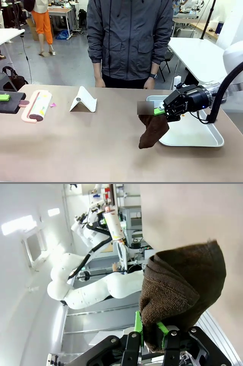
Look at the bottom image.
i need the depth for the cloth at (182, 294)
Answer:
That's 4.1 in.
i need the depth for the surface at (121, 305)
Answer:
That's 152.4 in.
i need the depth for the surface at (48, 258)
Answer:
That's 126.5 in.
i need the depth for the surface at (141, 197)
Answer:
That's 25.9 in.
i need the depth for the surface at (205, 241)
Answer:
That's 11.0 in.
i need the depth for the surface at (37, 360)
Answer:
That's 72.5 in.
